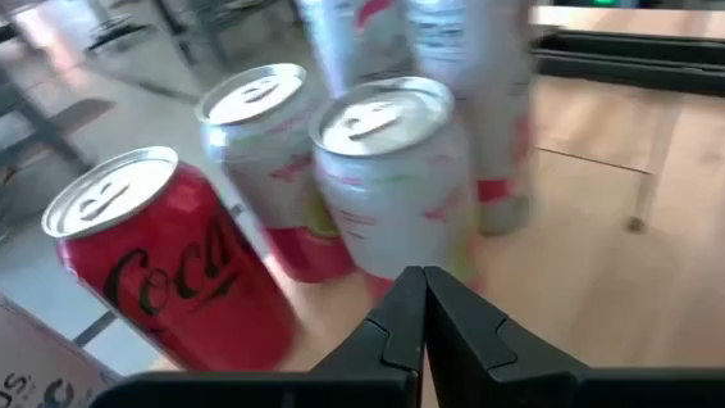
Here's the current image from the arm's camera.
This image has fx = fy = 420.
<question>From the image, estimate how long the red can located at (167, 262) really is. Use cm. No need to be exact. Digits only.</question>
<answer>13</answer>
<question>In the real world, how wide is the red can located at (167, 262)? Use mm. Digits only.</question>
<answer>59</answer>
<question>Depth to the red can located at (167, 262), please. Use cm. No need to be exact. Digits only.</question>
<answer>16</answer>
